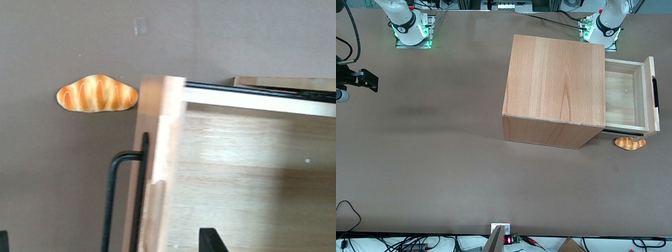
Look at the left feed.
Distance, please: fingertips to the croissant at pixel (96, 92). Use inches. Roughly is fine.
15 in
